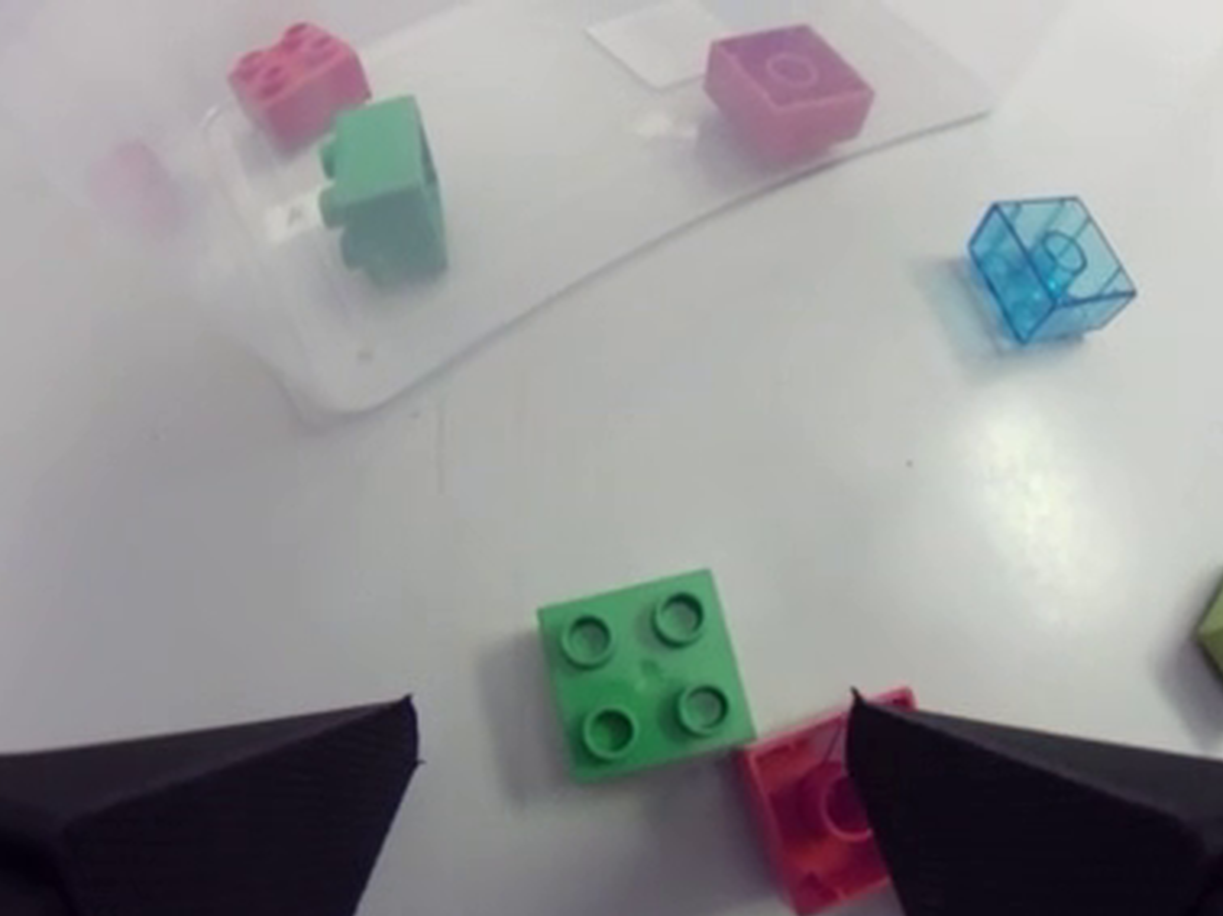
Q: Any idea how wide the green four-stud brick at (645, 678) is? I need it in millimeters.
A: 31
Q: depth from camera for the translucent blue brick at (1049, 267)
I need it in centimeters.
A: 15
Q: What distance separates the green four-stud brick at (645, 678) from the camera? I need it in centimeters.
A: 12
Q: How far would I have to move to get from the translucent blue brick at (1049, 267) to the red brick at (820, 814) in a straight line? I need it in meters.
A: 0.13
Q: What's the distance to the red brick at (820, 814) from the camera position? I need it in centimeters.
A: 11
